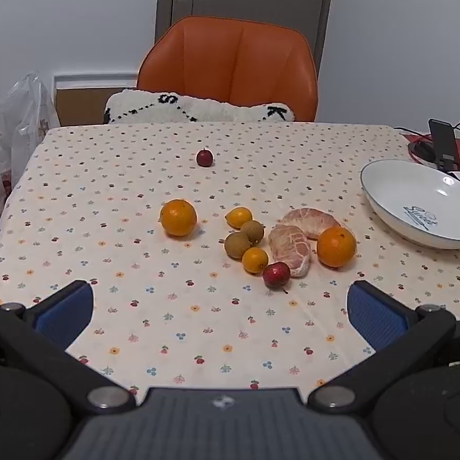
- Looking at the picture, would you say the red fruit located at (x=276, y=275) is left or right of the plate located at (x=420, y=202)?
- left
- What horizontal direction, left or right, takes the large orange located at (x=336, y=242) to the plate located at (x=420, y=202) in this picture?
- right
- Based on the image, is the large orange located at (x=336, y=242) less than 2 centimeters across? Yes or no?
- no
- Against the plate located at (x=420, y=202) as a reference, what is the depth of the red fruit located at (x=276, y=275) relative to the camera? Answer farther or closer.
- closer
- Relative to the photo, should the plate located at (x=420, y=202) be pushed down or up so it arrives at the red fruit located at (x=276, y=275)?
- down
